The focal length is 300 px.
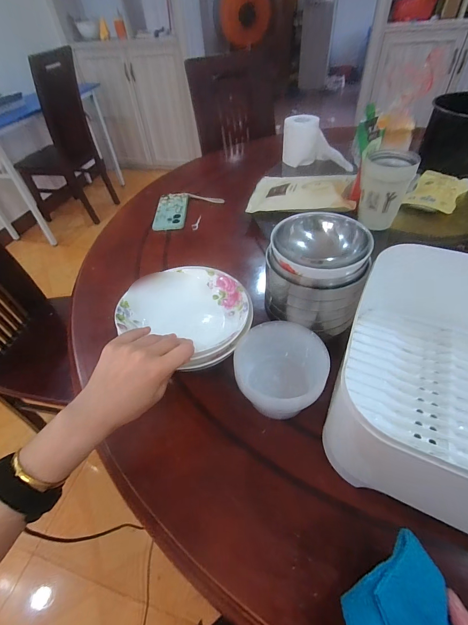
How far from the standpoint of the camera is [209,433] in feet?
1.296

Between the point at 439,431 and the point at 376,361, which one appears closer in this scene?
the point at 439,431

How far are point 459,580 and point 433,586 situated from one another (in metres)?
0.094

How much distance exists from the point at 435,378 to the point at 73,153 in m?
2.392

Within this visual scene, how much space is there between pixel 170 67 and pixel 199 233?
225.1cm

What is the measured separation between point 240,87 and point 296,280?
1184 millimetres

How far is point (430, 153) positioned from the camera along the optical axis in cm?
79.7

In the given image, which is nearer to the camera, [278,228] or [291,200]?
[278,228]

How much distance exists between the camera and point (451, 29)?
166.0 centimetres

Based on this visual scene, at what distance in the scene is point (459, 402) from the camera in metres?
0.385

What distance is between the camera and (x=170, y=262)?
2.171ft

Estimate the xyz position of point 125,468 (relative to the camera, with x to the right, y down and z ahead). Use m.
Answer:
(-0.134, 0.193, 0.373)

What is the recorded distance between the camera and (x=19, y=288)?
101.9cm

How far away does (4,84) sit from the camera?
176.5 cm

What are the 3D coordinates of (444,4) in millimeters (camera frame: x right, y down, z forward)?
(1145, -1674, 1636)

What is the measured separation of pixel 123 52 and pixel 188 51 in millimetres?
474

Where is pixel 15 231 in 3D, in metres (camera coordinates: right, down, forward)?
(-1.580, -0.582, 2.179)

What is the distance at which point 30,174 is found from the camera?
217.5 cm

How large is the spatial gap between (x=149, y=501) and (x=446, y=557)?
12.30 inches

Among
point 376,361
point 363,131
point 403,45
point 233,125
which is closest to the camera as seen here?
point 376,361

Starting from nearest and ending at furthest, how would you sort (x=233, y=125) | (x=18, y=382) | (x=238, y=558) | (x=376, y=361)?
(x=238, y=558) < (x=376, y=361) < (x=18, y=382) < (x=233, y=125)

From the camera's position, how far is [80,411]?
0.301m
